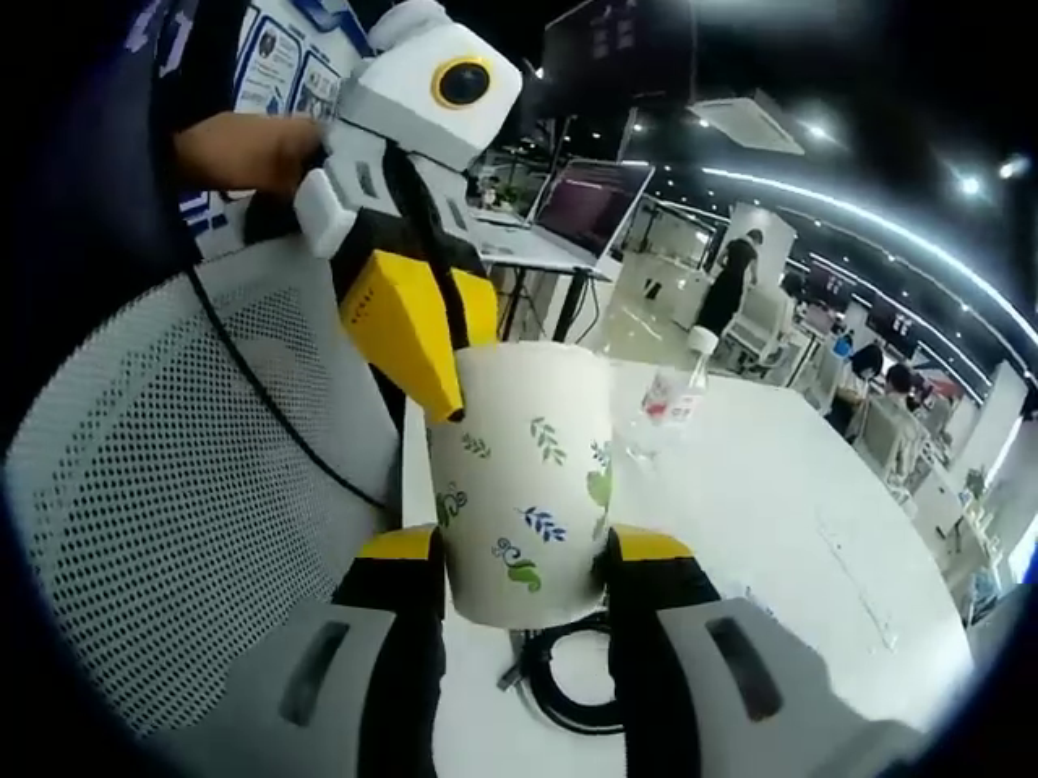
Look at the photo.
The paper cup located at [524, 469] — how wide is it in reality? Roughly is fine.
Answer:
5 cm
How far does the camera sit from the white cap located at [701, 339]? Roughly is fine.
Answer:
33 cm
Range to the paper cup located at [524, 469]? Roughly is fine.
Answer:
9 cm
